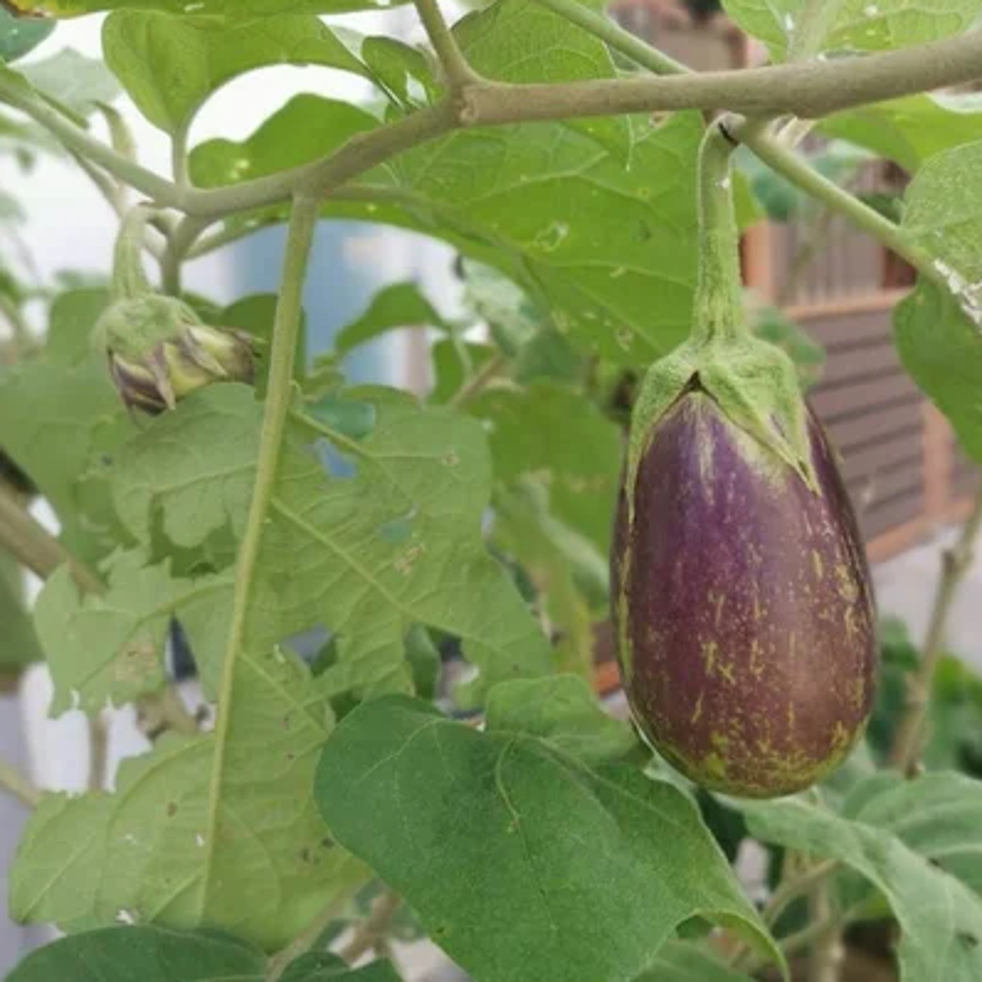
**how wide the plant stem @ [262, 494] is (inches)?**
About 0.2 inches

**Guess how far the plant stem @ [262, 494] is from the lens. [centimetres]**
About 48.7 centimetres

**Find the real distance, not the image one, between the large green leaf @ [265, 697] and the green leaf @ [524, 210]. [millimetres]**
About 150 millimetres

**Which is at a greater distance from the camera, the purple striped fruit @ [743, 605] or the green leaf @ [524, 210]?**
The green leaf

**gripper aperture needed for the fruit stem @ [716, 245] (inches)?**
About 0.3 inches

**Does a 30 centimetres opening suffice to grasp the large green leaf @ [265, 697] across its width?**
Yes

